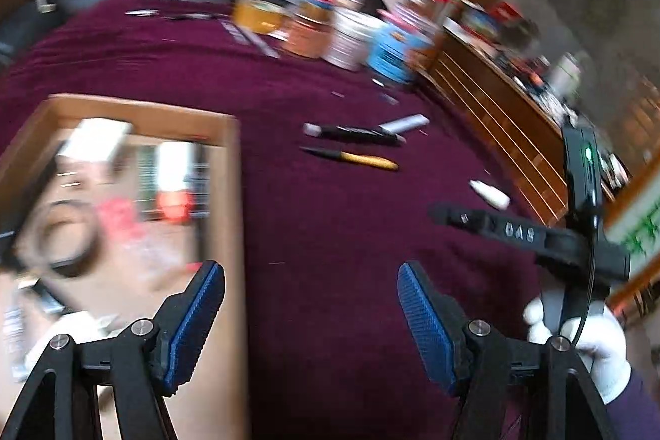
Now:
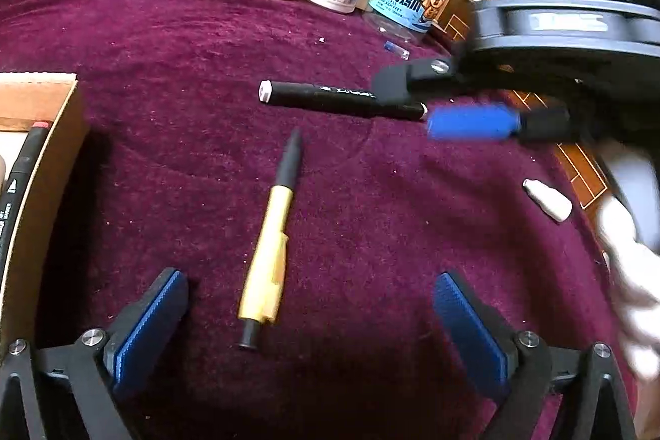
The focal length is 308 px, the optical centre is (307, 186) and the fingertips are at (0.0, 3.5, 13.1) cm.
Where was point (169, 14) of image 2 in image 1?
[241, 72]
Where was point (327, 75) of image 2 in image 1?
[345, 119]
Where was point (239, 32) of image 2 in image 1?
[287, 89]
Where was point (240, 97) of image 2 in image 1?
[294, 134]
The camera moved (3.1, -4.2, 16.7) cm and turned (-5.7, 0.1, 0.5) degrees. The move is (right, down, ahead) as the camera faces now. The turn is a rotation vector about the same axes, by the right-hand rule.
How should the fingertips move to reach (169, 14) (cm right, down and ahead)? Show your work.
Match in image 1: (241, 72)
Lens distortion: too large to triangulate
Depth by eye ≈ 24.1 cm
Right of the camera ≈ -13.3 cm
Down from the camera ≈ -16.5 cm
Offset = (right, down, depth) − fingertips = (-13.3, -16.5, 24.1) − (0.0, 3.5, 13.1) = (-13.3, -20.0, 11.0) cm
Between the fingers? no
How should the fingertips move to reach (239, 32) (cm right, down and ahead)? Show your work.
Match in image 1: (287, 89)
Lens distortion: too large to triangulate
Depth by eye ≈ 25.3 cm
Right of the camera ≈ -6.3 cm
Down from the camera ≈ -14.2 cm
Offset = (right, down, depth) − fingertips = (-6.3, -14.2, 25.3) − (0.0, 3.5, 13.1) = (-6.3, -17.7, 12.2) cm
Between the fingers? no
